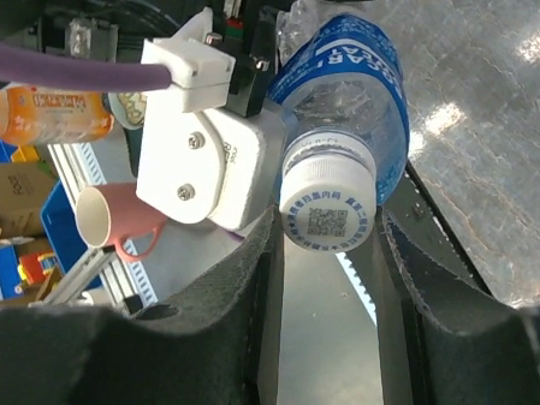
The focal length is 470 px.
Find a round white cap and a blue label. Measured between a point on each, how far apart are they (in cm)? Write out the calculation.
Round white cap: at (327, 190), depth ≈ 13.3 cm
Blue label: at (348, 46), depth ≈ 18.9 cm
Gap across the image ≈ 5.4 cm
Depth gap = 18.9 - 13.3 = 5.6 cm
Distance = √(gap across the image² + depth gap²) = √(5.4² + 5.6²) = 7.8 cm
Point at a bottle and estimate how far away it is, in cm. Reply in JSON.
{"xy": [340, 83], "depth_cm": 17.3}
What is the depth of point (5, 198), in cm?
217.9
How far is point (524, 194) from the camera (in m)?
0.419
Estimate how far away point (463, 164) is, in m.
0.449
